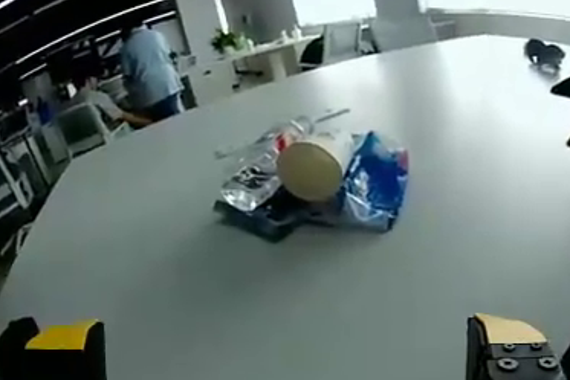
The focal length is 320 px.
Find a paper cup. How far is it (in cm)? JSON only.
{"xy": [314, 164], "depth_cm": 32.3}
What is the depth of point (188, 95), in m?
3.09
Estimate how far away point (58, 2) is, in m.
3.54
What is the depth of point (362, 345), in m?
0.20
